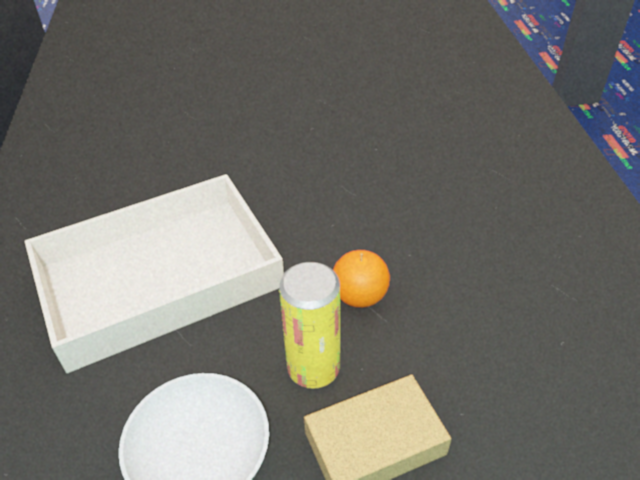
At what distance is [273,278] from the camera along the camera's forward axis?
2.279 feet

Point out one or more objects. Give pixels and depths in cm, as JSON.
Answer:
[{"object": "can", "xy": [311, 323], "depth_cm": 53.7}, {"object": "box", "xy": [377, 433], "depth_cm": 54.7}]

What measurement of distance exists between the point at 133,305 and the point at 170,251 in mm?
87

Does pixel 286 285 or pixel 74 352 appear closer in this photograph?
pixel 286 285

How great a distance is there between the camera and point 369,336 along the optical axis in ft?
2.164

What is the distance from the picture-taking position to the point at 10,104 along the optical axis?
1.437 meters

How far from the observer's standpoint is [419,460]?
548 mm

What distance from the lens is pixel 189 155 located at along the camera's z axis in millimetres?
889

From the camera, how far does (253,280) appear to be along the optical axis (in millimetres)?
681

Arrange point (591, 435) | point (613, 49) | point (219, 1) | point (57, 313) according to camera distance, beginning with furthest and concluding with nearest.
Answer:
1. point (613, 49)
2. point (219, 1)
3. point (57, 313)
4. point (591, 435)

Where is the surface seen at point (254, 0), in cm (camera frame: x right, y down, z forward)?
(-13.2, -48.2, 124.5)

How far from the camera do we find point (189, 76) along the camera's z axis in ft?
3.421

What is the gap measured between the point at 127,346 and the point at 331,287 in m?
0.254

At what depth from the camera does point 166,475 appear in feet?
1.812

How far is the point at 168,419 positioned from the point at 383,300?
261 mm

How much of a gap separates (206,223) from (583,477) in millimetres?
501

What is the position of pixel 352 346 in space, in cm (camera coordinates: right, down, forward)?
(3.4, 11.2, 65.1)

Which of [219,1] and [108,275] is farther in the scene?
[219,1]
